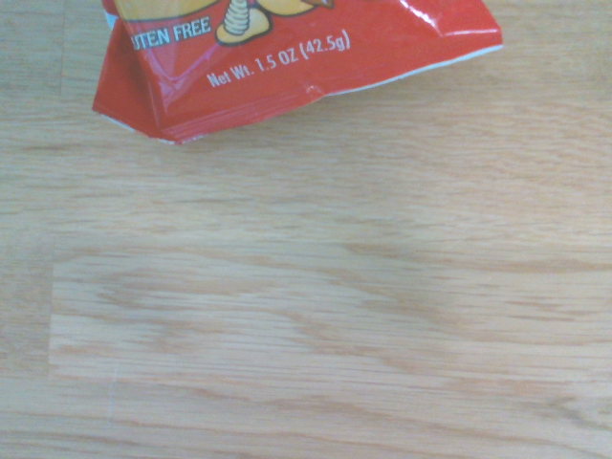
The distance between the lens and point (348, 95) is 208 millimeters.
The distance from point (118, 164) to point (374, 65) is 98 millimeters.
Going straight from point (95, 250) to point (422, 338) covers 121 millimeters.
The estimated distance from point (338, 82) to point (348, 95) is 26 millimeters.
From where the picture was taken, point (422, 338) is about 205 millimeters away.
